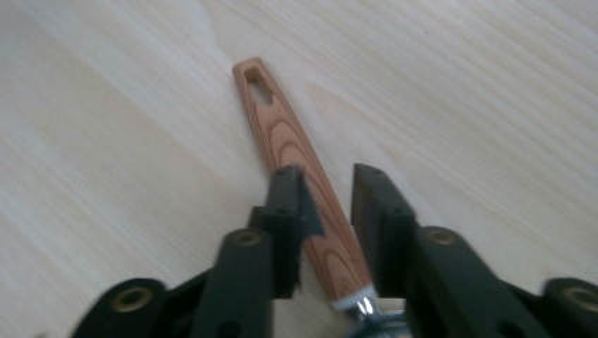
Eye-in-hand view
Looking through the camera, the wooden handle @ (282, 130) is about 15.1 cm away.
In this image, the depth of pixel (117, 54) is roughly 16.4 cm.
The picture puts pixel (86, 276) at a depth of 14.8 cm.
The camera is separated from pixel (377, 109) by 16.0 cm.
